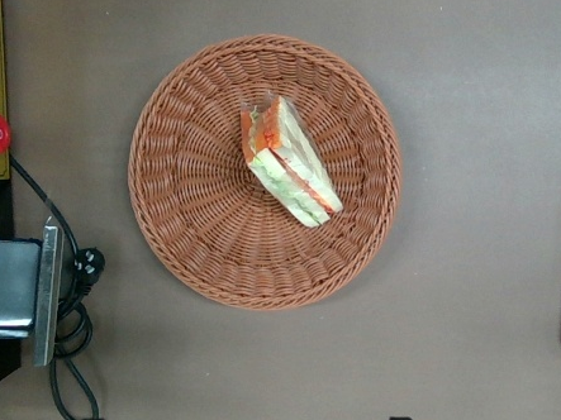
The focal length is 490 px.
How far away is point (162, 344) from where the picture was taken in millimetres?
605

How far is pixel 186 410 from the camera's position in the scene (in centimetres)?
61.1

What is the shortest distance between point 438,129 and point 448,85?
0.169 ft

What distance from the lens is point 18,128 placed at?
0.590 meters

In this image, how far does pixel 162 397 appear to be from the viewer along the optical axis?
61.1 centimetres

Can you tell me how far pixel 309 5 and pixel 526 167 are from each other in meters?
0.314

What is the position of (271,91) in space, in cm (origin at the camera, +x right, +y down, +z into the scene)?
(-0.9, -13.3, 55.8)

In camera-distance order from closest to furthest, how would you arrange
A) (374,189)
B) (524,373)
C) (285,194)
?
(285,194), (374,189), (524,373)

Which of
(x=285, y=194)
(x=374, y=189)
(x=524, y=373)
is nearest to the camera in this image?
(x=285, y=194)

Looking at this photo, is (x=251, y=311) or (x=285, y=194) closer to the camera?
(x=285, y=194)

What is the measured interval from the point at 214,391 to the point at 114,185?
10.93 inches

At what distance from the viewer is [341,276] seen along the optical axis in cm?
53.4

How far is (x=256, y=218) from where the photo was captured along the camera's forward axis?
0.571m

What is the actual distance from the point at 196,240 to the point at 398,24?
33.8cm

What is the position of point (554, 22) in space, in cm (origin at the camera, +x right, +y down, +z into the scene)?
(31.4, -21.6, 54.6)

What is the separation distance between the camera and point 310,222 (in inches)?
21.67

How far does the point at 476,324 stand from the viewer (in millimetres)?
581

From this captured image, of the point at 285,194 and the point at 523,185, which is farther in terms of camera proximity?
the point at 523,185

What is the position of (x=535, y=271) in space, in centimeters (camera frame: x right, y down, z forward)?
(30.9, 7.4, 57.1)

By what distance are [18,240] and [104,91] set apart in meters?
0.190

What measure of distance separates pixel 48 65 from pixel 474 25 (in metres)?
0.488

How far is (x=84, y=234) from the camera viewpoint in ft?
1.959

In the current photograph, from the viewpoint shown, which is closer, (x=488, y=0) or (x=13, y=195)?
(x=488, y=0)
